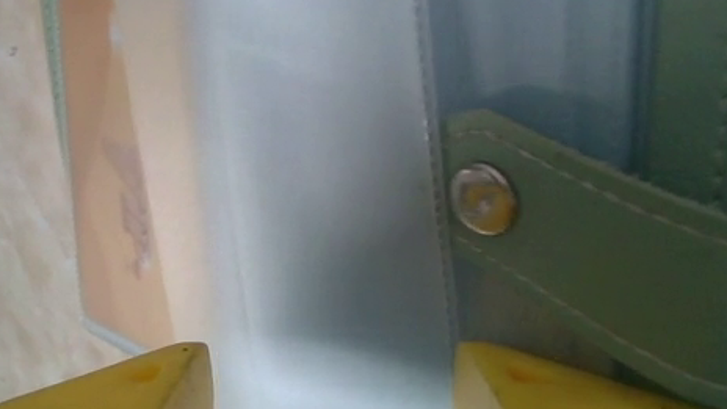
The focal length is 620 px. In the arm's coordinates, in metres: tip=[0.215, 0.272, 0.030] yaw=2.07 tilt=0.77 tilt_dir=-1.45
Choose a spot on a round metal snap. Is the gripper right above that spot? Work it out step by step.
Round metal snap: pixel (483, 199)
Going straight down, the gripper lands at: (377, 344)
Gap right in the image ≈ 0.018 m
Gap up in the image ≈ 0.029 m
Image right, in the arm's axes = (cos(yaw), sin(yaw)) = (cos(2.07), sin(2.07)) = (-0.479, 0.878)
Image up, in the arm's axes = (-sin(yaw), cos(yaw)) = (-0.878, -0.479)
Move = gap right · image right + gap up · image up = 0.018 · (-0.479, 0.878) + 0.029 · (-0.878, -0.479) = (-0.034, 0.002) m
New position = tip + move = (0.215, 0.272) + (-0.034, 0.002) = (0.181, 0.274) m
Distance to move = √((-0.034)² + 0.002²) = 0.034 m
Lined up (within 0.02 m)? 0.034 ≥ 0.02, so no
